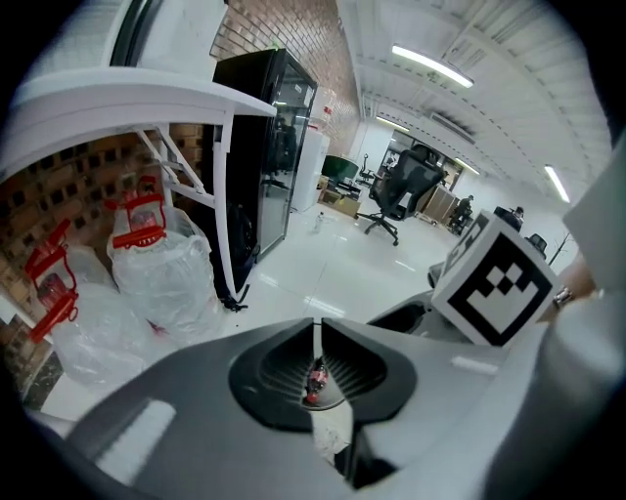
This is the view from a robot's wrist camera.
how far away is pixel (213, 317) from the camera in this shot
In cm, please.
42.5

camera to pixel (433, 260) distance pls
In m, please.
1.737

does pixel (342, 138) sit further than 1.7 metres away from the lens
yes

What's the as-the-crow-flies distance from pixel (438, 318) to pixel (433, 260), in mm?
2221

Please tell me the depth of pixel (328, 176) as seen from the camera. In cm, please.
248.4

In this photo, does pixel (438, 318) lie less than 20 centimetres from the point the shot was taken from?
yes

